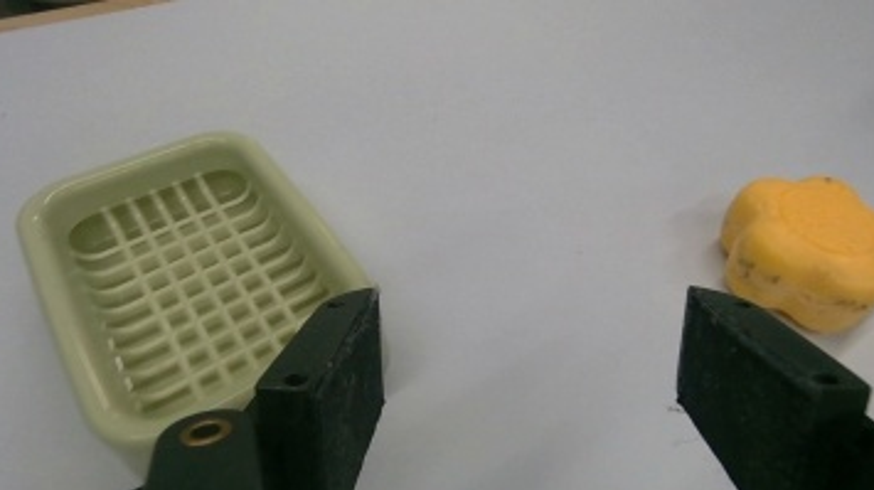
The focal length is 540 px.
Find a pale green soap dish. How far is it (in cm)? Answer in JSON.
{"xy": [185, 257], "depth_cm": 19.1}
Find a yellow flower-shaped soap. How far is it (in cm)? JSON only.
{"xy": [818, 252], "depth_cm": 18.8}
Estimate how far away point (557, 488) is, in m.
0.165
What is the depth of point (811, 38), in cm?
36.3
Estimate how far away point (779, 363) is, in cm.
7.4
